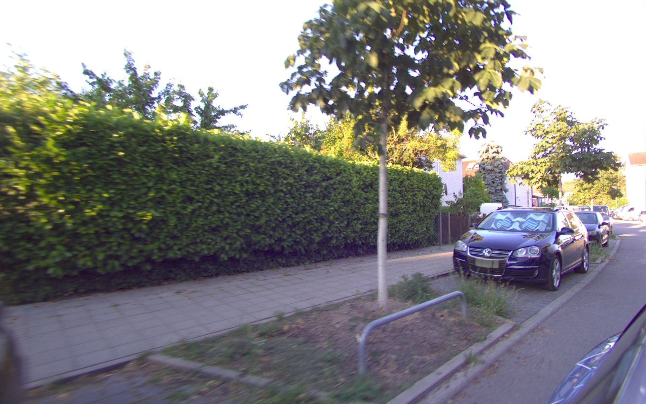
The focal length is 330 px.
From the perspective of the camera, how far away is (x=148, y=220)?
5.26 m

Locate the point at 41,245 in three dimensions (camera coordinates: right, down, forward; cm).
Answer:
(-370, 60, 446)

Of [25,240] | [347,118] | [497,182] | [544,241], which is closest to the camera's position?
[347,118]

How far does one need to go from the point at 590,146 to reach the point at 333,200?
26.4 ft

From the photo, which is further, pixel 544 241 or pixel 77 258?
pixel 544 241

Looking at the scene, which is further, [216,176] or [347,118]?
[216,176]

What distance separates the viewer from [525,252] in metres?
5.73

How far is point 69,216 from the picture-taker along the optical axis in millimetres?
4632

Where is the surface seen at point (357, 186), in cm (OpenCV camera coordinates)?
(101, -29, 860)

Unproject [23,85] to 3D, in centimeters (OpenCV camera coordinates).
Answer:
(-467, -171, 529)

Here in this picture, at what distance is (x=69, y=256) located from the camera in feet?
15.2

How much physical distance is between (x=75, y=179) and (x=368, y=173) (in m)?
6.33

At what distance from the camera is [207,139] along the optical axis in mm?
5911

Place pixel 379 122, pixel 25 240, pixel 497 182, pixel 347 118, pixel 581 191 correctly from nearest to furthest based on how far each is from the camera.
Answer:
pixel 379 122 < pixel 347 118 < pixel 25 240 < pixel 581 191 < pixel 497 182

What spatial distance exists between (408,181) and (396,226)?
135 centimetres

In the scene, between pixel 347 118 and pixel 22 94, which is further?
pixel 22 94

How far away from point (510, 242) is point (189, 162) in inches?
225

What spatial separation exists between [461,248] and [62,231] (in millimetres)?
6572

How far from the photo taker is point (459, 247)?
6.53m

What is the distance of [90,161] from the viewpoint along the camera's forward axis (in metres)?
4.68

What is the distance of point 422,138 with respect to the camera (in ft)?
48.1

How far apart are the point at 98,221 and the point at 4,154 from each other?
130cm

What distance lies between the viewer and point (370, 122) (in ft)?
13.2
